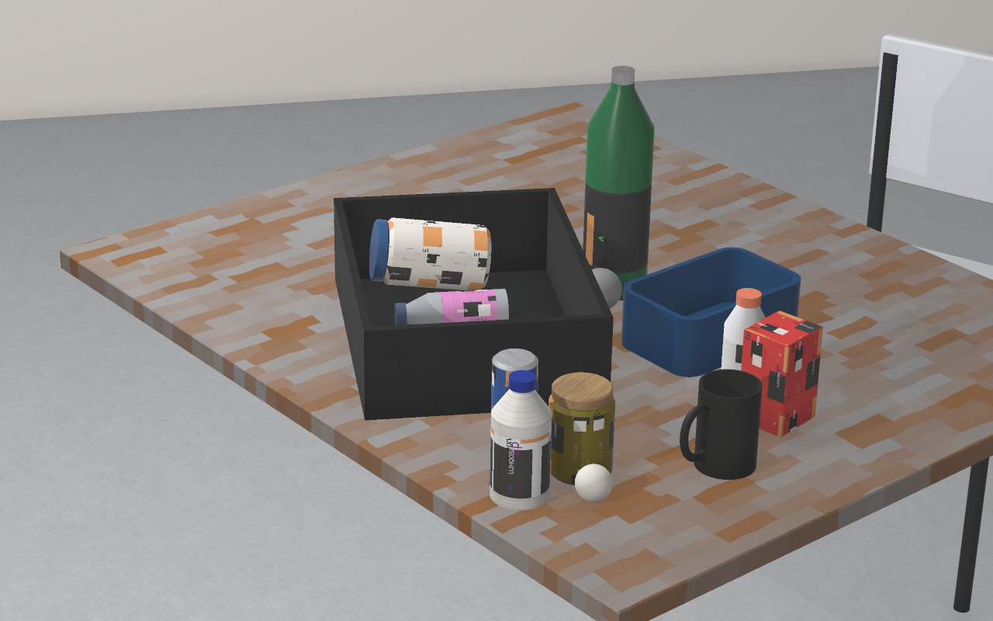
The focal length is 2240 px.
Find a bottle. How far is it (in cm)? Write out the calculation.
Location: (454, 307)
Endpoints: (394, 310), (508, 303)
Size in the image = √((508 - 394)² + (310 - 303)²) = 114 px
Actual size ≈ 14.6 cm
Distance from the camera = focal length · actual size / size in the image = 2240 · 14.6 / 114 = 286.9 cm
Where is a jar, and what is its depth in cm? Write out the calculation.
Location: (581, 424)
Endpoints: (581, 372), (581, 467)
Size in the image = 467 - 372 = 95 px
Actual size ≈ 10.8 cm
Distance from the camera = focal length · actual size / size in the image = 2240 · 10.8 / 95 = 254.7 cm
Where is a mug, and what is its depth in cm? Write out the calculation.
Location: (724, 424)
Endpoints: (715, 478), (724, 369)
Size in the image = √((724 - 715)² + (478 - 369)²) = 109 px
Actual size ≈ 12.6 cm
Distance from the camera = focal length · actual size / size in the image = 2240 · 12.6 / 109 = 258.9 cm
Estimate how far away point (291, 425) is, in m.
4.415
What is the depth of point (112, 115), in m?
5.906
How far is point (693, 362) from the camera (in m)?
2.803
